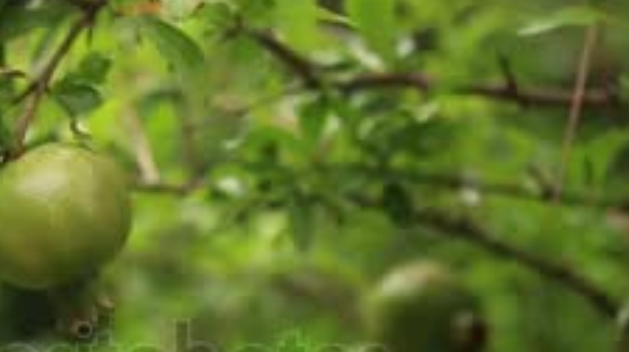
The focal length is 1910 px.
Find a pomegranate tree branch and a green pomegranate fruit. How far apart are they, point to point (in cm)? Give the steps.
Pomegranate tree branch: pixel (429, 82), depth ≈ 74.9 cm
Green pomegranate fruit: pixel (57, 224), depth ≈ 59.7 cm
Difference in the image plane ≈ 15.1 cm
Depth difference = 74.9 - 59.7 = 15.2 cm
Total distance = √(difference in the image plane² + depth difference²) = √(15.1² + 15.2²) = 21.4 cm
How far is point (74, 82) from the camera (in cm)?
63.5
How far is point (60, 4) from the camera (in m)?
0.65
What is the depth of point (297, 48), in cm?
71.3
